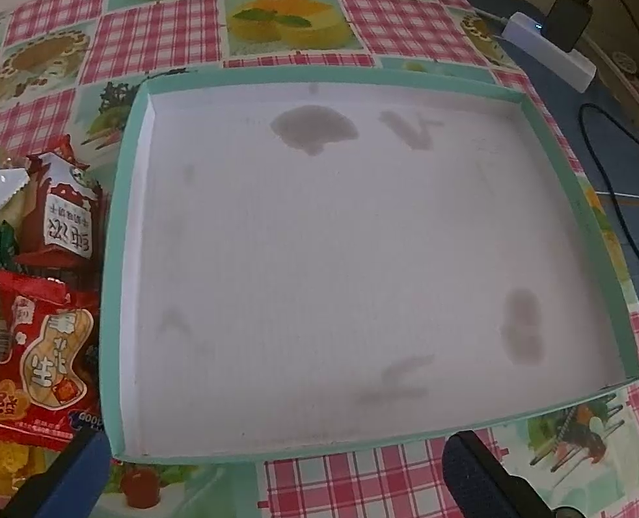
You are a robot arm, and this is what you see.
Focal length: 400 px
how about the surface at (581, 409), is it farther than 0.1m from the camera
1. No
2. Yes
2. Yes

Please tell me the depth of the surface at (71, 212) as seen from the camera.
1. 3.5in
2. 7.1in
2. 7.1in

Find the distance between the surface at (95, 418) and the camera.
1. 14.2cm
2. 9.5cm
1. 14.2cm

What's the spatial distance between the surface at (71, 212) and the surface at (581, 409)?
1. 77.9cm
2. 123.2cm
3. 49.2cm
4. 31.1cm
4. 31.1cm

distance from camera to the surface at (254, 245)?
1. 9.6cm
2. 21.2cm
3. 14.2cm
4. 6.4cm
2. 21.2cm

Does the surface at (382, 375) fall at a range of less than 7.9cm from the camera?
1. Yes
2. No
2. No

